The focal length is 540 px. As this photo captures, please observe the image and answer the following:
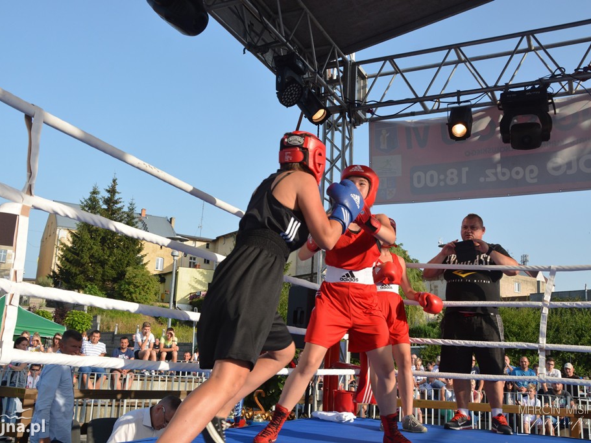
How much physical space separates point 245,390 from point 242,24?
5.00 m

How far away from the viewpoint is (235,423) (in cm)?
362

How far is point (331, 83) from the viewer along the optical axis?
284 inches

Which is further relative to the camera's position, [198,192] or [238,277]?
[198,192]

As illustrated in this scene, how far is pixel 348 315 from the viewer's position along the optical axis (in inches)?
122

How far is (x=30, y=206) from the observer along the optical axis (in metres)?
1.86

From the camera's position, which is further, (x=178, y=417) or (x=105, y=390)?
(x=105, y=390)

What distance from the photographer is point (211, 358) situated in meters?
1.86

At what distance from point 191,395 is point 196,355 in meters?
9.69

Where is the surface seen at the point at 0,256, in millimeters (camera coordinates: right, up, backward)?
(-27636, -3289, -50338)

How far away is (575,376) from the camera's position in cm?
921

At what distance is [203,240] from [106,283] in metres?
15.9

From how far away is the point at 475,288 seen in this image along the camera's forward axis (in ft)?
13.3

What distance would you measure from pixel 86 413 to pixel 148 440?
3733 millimetres

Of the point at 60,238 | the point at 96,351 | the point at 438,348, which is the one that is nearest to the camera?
the point at 96,351

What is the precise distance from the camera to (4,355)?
5.55 ft

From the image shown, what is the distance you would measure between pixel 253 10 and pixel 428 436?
4.52m

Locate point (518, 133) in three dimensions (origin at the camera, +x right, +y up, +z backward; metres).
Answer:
(2.67, 1.06, -6.54)

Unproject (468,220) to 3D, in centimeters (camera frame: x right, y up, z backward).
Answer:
(132, 0, -417)

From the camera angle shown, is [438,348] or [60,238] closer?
[438,348]

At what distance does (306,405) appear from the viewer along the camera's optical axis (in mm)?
4796

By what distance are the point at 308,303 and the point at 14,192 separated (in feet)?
12.9

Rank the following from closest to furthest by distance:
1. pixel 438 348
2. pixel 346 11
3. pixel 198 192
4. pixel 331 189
1. pixel 331 189
2. pixel 198 192
3. pixel 346 11
4. pixel 438 348
